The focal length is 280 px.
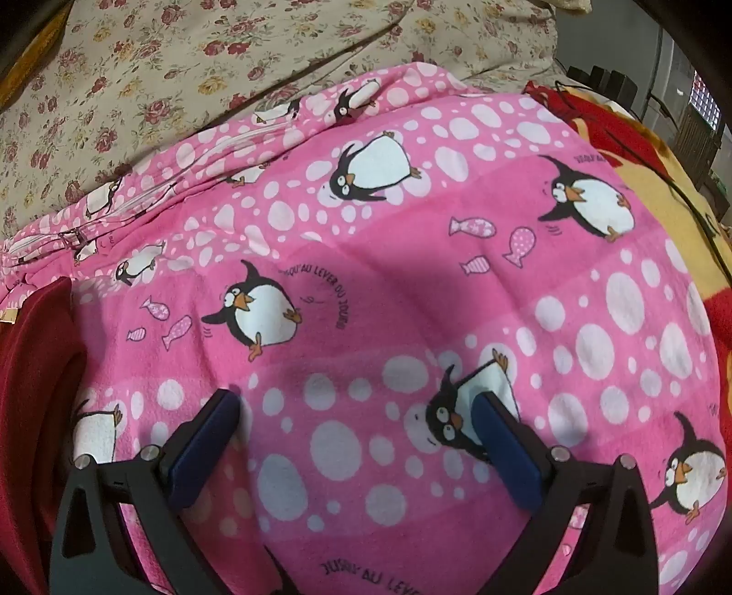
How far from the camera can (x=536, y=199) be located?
0.104 m

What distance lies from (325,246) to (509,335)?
9.9 centimetres

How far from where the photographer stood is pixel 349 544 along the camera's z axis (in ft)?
0.213

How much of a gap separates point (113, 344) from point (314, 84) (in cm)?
24.4

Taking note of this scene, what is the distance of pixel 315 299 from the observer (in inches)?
4.90

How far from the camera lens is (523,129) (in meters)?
0.115

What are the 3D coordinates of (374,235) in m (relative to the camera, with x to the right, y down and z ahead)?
(0.011, -0.039, 0.136)

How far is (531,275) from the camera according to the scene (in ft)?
0.338

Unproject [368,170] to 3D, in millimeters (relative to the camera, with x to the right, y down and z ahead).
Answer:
(8, -82, 146)

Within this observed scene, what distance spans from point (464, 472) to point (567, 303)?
0.257 feet

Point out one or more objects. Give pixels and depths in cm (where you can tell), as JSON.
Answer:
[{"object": "red garment", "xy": [36, 366]}, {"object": "pink blanket", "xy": [389, 274], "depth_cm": 13.0}]

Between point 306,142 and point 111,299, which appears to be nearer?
point 111,299

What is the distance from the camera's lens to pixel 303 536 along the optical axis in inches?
2.63

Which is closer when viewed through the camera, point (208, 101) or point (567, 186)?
point (567, 186)

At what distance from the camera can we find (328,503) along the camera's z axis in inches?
2.87

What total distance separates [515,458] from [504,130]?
0.166m

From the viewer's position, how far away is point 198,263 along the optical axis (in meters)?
0.150

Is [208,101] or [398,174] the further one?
[208,101]
